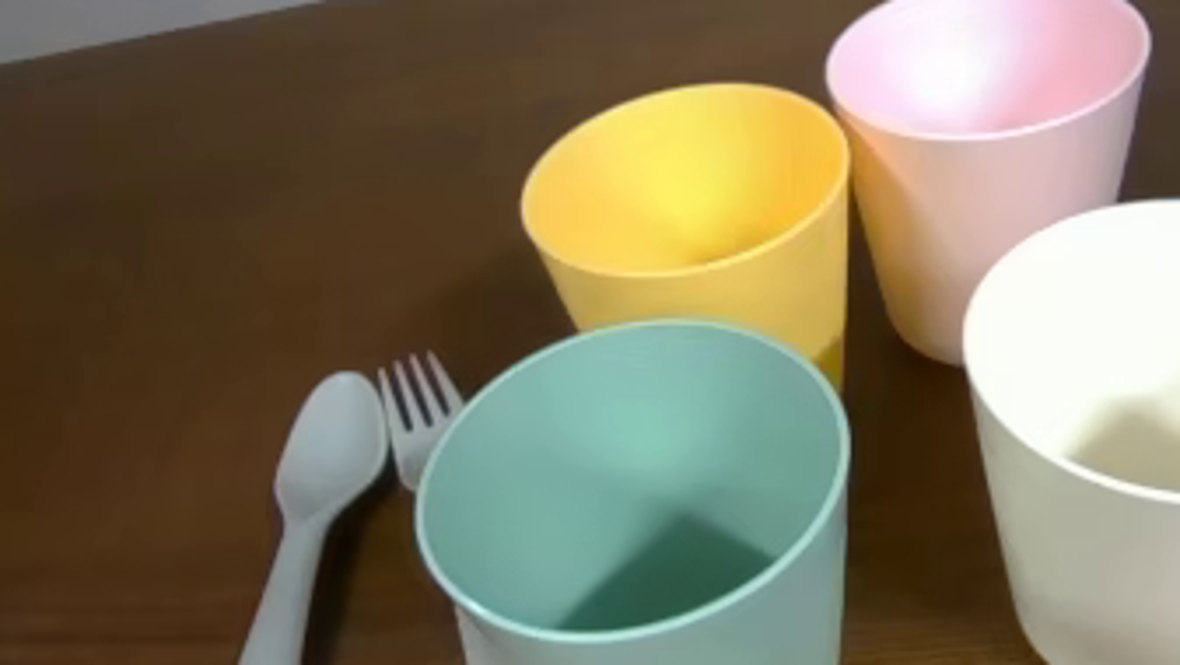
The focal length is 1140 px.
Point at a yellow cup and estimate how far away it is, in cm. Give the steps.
Position in the image: (688, 190)
Endpoints: (530, 175), (844, 244)
Apparent span = √((844 − 530)² + (244 − 175)²) = 321 px
Physical span ≈ 7.8 cm
Distance from the camera = focal length × physical span / apparent span = 1140 × 7.8 / 321 = 27.7 cm
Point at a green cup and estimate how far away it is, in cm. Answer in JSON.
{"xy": [632, 491], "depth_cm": 25.1}
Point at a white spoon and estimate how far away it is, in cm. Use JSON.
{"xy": [337, 442], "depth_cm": 33.2}
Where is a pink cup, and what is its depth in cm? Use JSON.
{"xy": [982, 71], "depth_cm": 31.0}
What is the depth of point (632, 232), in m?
0.297
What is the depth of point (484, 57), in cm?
51.1
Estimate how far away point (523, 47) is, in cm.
51.1
